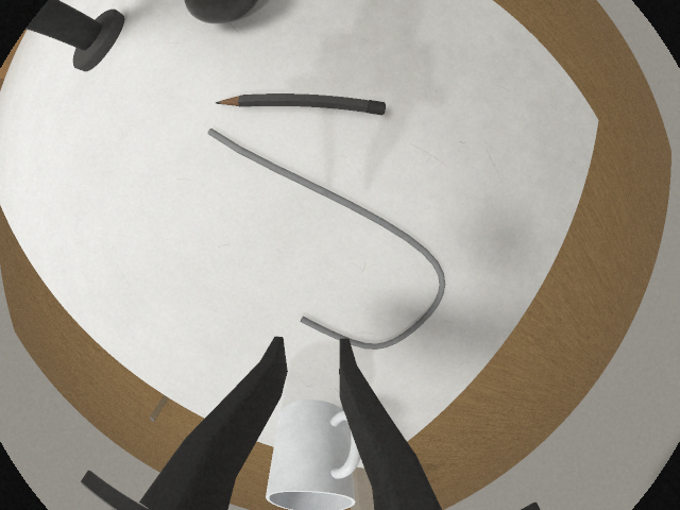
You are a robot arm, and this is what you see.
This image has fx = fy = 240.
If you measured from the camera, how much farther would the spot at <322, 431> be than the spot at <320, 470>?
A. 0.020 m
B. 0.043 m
B.
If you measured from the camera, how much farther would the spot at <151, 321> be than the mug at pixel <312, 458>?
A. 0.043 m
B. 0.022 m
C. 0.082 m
A.
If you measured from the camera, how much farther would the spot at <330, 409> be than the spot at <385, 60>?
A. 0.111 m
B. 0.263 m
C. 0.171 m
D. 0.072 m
D.
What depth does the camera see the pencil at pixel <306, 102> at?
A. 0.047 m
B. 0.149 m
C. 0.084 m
B.
